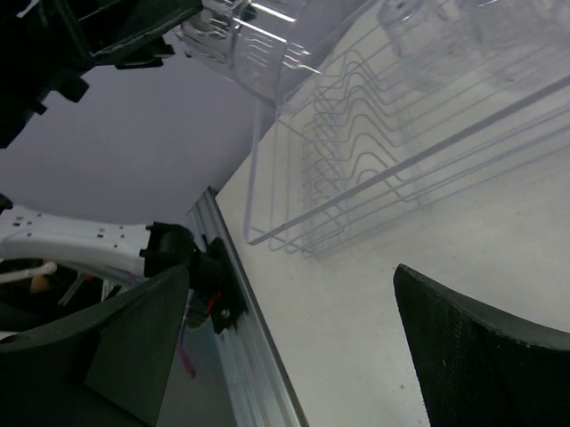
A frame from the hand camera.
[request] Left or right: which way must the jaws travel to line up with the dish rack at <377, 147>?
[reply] right
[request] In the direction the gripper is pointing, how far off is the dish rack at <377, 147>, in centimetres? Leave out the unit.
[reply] 31.6
